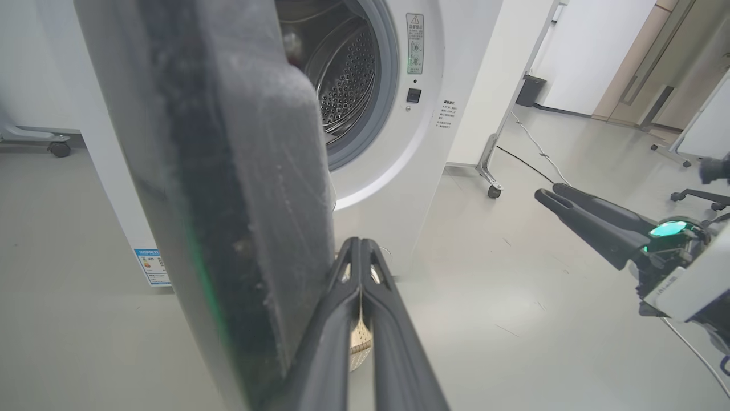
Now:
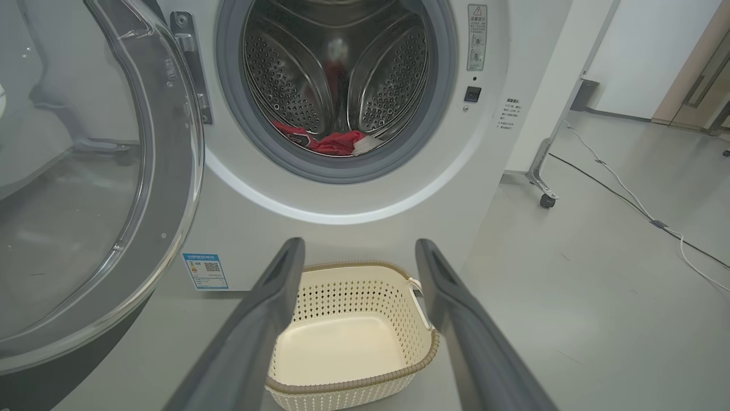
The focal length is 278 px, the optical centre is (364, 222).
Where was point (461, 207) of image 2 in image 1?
[408, 199]
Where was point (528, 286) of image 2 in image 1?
[474, 269]
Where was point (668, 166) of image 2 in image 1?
[603, 159]
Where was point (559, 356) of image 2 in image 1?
[498, 330]
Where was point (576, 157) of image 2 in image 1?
[523, 150]
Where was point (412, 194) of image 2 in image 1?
[363, 187]
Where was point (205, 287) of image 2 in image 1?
[159, 283]
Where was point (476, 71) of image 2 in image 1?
[416, 74]
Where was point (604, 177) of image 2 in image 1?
[546, 169]
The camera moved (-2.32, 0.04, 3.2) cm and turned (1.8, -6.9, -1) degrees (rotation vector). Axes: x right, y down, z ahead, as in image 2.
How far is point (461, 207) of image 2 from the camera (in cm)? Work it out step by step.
Same point in image 1: (408, 199)
Lens distortion: small
Corrected for the turn = (408, 199) rotated by (-1.8, 6.9, 1) degrees = (443, 208)
Shift in x = 443 − 461 = -18 px
Pixels from centre = 443 − 364 = 79 px
Depth = (focal length × move right − pixels from centre × move ahead) / shift = (278 × (-2.32) − 79 × 3.2) / (-18) = (-644.96 − 252.8) / (-18) = -897.76 / (-18) = 49.9 cm
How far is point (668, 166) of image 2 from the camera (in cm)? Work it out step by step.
Same point in image 1: (603, 159)
Lens distortion: too large to triangulate
Depth by eye ≈ 171.5 cm
